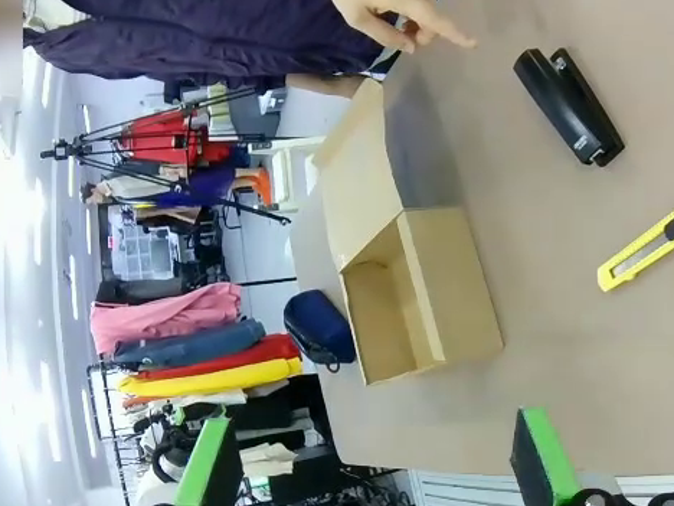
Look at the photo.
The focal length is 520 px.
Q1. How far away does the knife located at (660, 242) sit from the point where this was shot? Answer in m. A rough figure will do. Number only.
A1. 0.4

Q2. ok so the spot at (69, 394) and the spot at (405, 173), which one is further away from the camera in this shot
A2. spot at (69, 394)

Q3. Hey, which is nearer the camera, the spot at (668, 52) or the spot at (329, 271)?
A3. spot at (668, 52)

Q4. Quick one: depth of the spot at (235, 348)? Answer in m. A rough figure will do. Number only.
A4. 2.1

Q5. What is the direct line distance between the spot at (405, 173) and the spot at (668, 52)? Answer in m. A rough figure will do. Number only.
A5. 0.4

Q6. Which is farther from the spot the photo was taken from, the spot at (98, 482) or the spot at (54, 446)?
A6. spot at (98, 482)

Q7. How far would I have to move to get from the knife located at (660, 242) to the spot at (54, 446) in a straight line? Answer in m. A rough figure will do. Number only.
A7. 5.9

